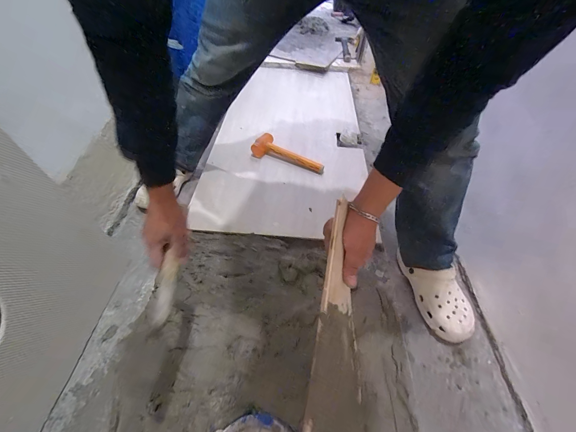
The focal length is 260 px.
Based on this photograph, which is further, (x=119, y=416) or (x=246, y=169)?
(x=246, y=169)

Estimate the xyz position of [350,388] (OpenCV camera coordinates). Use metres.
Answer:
(0.130, 0.359, 0.539)

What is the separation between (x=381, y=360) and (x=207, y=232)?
1.798ft

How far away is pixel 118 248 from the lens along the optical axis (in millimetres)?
698

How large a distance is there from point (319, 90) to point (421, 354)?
127.6 centimetres

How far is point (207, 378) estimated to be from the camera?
54.0 cm

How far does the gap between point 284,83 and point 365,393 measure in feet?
4.549

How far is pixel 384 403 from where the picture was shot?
1.700ft

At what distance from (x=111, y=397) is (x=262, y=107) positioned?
113.4cm

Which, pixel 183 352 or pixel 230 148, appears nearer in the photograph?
pixel 183 352

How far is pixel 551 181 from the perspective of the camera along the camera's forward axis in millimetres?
480

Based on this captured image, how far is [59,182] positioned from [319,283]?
2.112 feet

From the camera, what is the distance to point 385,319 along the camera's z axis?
628 millimetres

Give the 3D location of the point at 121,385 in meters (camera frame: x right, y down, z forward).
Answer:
(-0.343, 0.349, 0.530)

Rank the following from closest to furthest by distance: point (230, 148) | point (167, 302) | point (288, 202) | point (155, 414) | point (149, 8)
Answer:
point (149, 8), point (167, 302), point (155, 414), point (288, 202), point (230, 148)

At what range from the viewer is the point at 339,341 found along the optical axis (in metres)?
0.591

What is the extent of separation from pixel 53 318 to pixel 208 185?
50.9 centimetres

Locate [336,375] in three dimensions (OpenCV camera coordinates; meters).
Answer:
(0.103, 0.340, 0.551)

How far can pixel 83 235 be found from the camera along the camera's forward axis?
625 millimetres

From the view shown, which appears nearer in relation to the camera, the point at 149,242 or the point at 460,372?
the point at 149,242

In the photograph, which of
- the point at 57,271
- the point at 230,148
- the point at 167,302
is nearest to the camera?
the point at 167,302

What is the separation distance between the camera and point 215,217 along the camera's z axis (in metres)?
0.793

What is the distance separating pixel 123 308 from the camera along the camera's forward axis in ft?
2.063
